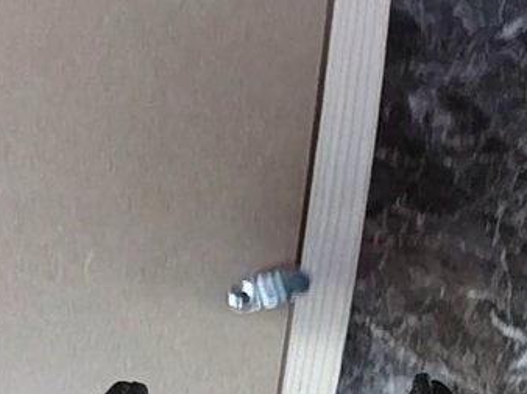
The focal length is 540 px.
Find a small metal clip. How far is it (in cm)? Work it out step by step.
Location: (267, 291)
Edges: (228, 296), (308, 284)
Span in the image = √((308 − 228)² + (296 − 284)²) = 81 px
Actual span ≈ 2.3 cm
Depth = focal length × actual span / span in the image = 540 × 2.3 / 81 = 15.3 cm
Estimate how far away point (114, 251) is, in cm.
15.6
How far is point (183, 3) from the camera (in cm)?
15.8
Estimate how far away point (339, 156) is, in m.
0.150
